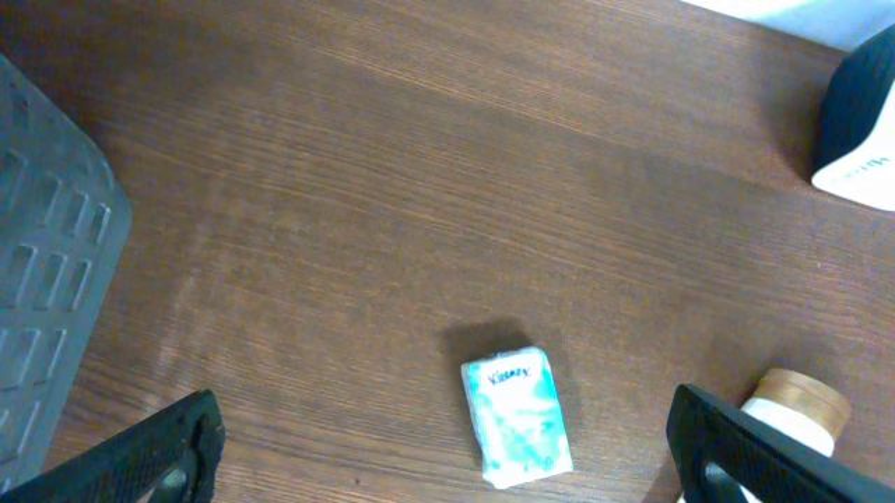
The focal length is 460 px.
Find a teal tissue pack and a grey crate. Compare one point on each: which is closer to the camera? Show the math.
Teal tissue pack: at (508, 379), depth: about 27.9 cm
Grey crate: at (63, 200), depth: about 21.3 cm
Depths: 21.3 < 27.9
Answer: grey crate
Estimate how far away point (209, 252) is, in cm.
30.0
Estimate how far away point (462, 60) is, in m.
0.352
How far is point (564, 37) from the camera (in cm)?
36.8
